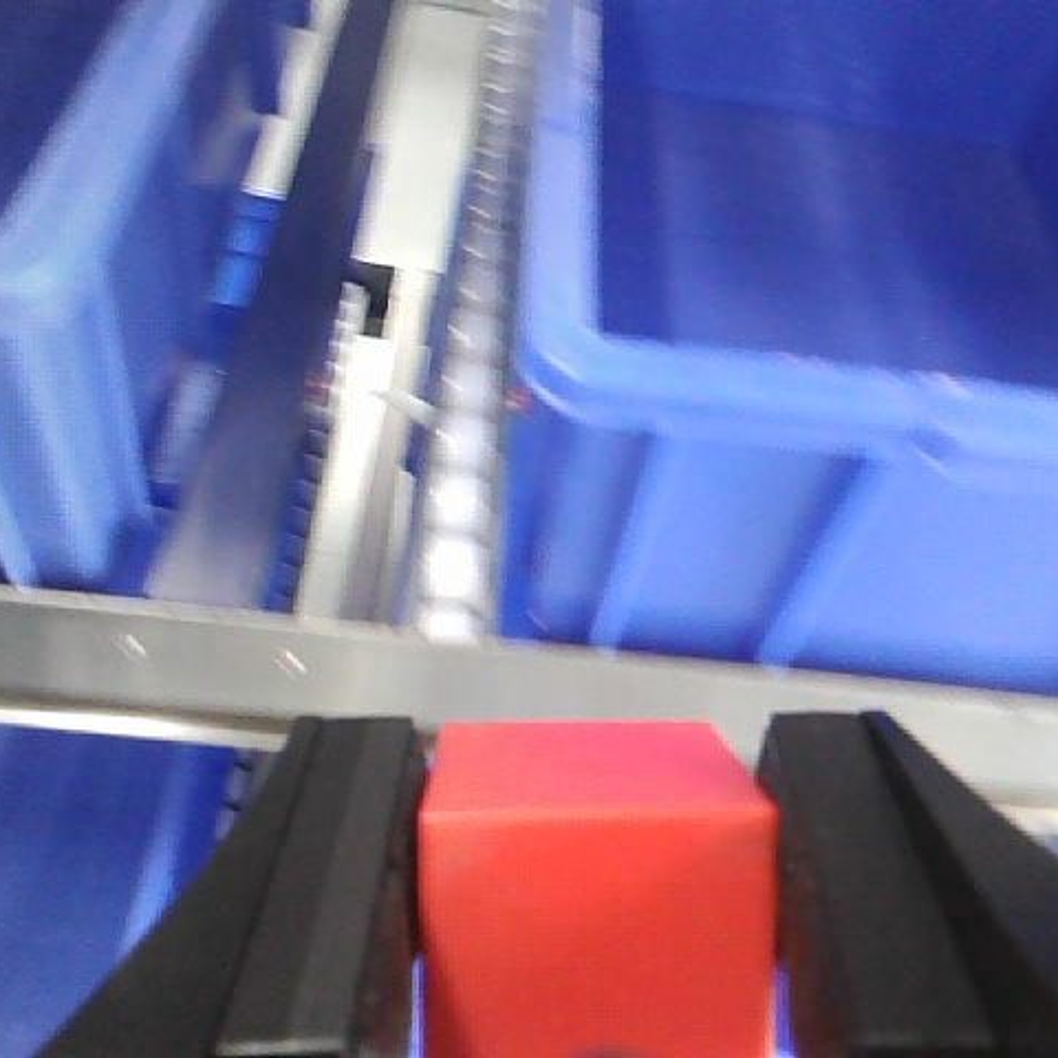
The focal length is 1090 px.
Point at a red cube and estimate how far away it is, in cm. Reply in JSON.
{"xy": [598, 887], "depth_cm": 10.1}
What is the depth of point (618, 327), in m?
0.581
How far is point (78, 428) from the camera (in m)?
0.356
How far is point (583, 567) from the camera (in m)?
0.389
